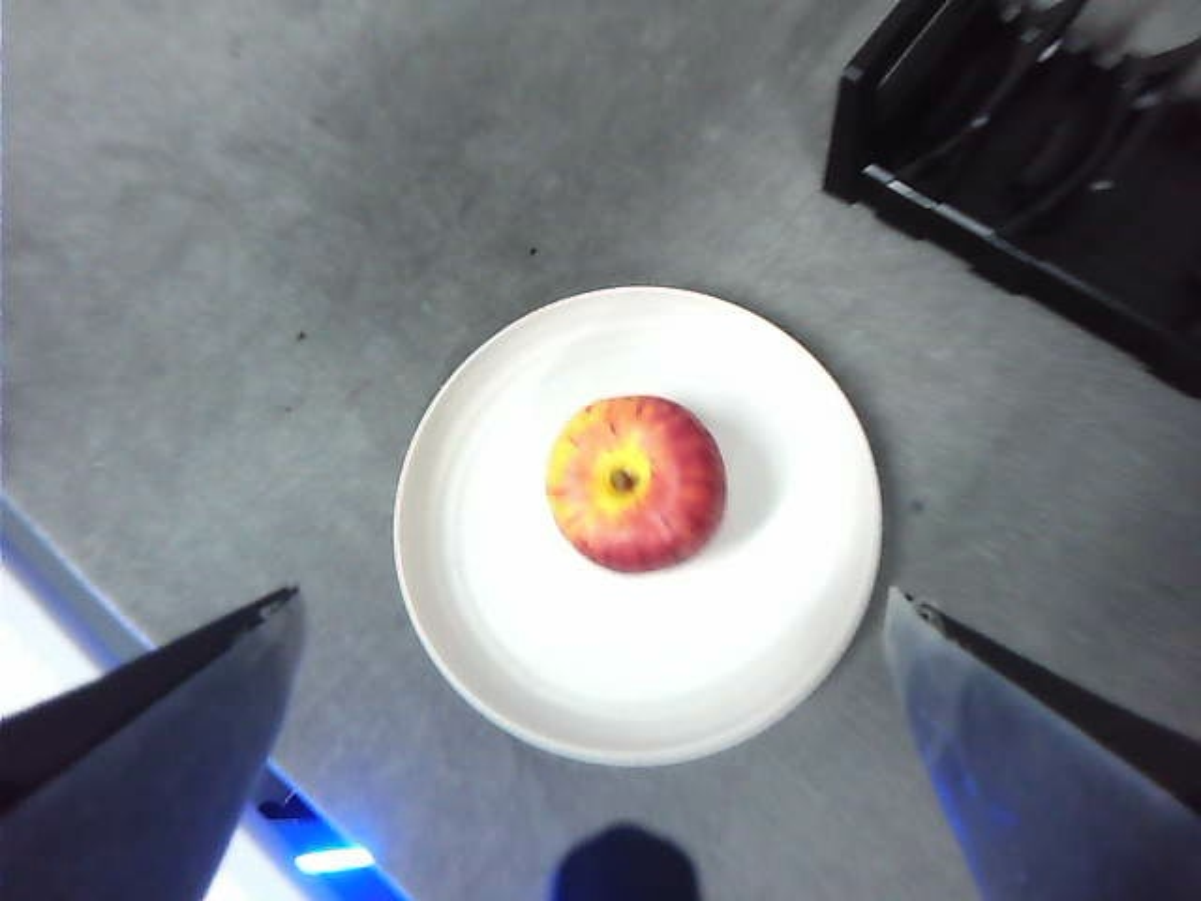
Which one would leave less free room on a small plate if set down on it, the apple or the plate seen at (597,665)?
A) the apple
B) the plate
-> B) the plate
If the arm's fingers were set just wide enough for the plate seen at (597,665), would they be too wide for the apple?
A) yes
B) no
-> A) yes
